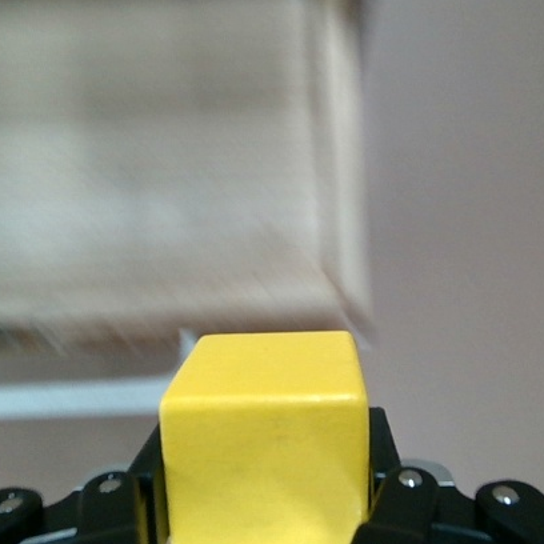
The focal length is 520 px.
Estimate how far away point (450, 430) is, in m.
0.392
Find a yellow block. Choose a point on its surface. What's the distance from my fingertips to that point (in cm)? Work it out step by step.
Where the fingertips would meet: pixel (274, 432), depth ≈ 16.4 cm
Yellow block: pixel (266, 410), depth ≈ 12.8 cm
Forward = object depth - fingertip depth = 12.8 - 16.4 = -3.6 cm
Right of the fingertips ≈ 0.0 cm
Down from the fingertips ≈ -1.9 cm
Distance = √(forward² + right² + down²) = √((-3.6)² + 0.0² + (-1.9)²) = 4.1 cm
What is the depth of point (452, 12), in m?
0.446
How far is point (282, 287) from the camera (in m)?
0.287
